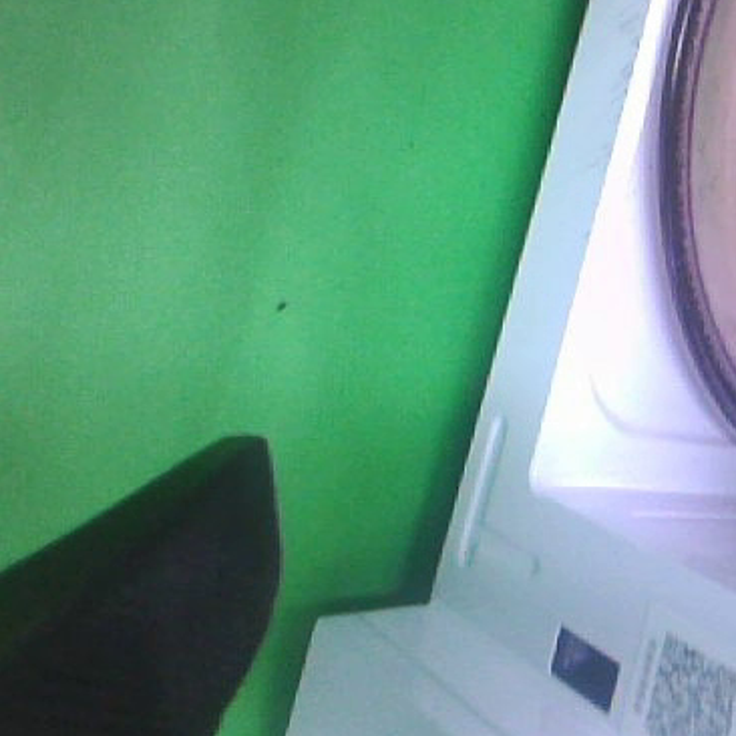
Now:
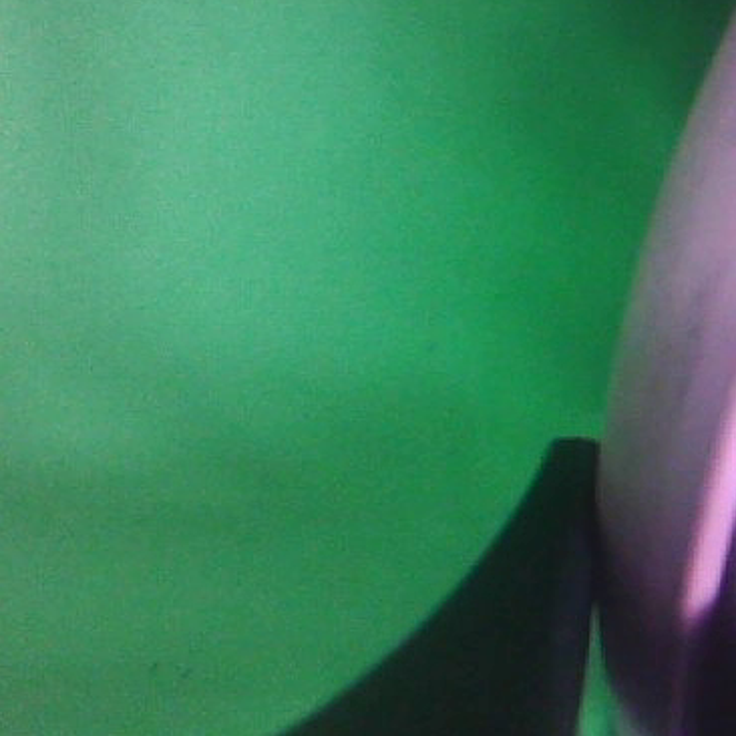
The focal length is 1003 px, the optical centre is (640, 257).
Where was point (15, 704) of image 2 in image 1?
out of view
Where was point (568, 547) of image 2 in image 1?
on the gripper
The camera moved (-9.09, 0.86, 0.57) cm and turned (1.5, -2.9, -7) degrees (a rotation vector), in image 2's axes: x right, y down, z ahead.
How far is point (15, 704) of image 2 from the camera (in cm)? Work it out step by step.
In image 1: out of view, so can't triangulate
Depth ≈ 16.7 cm
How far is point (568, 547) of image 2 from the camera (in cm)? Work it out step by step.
In image 1: it moves with the camera, so can't triangulate
Depth ≈ 9.2 cm
